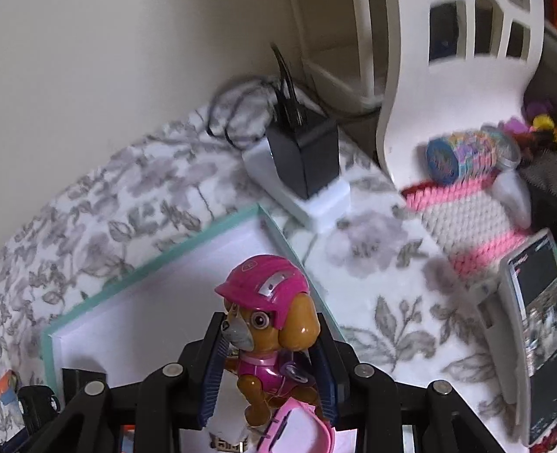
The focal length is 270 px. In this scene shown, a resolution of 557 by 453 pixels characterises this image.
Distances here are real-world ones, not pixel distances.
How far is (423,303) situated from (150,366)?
23.4cm

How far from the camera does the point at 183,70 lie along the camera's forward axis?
38.3 cm

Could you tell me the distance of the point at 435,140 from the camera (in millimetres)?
235

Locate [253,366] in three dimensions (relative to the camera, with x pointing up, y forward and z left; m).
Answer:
(-0.055, 0.095, 0.010)

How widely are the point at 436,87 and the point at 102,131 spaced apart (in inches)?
19.59

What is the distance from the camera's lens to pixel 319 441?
0.140 metres

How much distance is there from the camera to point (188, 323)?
0.208 metres

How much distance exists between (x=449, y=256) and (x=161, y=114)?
1.564ft

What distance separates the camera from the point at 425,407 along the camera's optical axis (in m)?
0.060

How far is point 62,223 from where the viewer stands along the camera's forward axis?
33.6 cm

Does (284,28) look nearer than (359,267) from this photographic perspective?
No

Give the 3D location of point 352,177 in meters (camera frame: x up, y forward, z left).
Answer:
(0.050, 0.264, -0.075)

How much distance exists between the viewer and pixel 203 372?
7.3cm

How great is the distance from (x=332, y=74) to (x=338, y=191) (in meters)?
0.271

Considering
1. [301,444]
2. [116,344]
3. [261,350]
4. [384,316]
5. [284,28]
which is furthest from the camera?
[284,28]

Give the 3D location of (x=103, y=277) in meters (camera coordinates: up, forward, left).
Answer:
(-0.054, 0.252, 0.197)

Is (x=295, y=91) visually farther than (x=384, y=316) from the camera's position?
Yes

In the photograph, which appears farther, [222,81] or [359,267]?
[222,81]

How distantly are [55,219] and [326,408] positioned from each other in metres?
0.495

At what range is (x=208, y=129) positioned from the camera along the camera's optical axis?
0.363 metres

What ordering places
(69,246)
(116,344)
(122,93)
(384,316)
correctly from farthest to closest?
(122,93)
(69,246)
(116,344)
(384,316)

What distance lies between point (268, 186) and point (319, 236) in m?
0.070

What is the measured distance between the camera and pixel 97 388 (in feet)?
0.186
